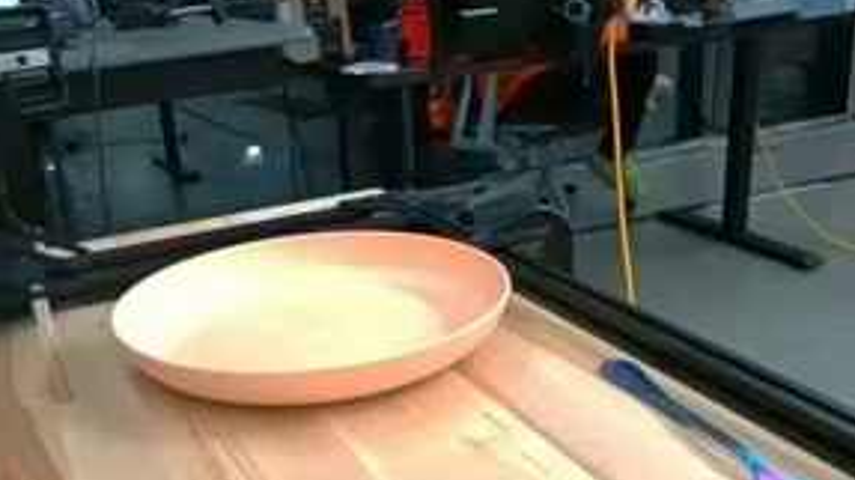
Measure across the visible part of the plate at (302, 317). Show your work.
True size ~ 23.8 cm
Opposite edges: (114, 319), (496, 319)
Apparent size = 496 - 114 = 382 px
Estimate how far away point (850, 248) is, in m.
3.502
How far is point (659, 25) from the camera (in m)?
2.830
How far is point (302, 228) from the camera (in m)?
0.858
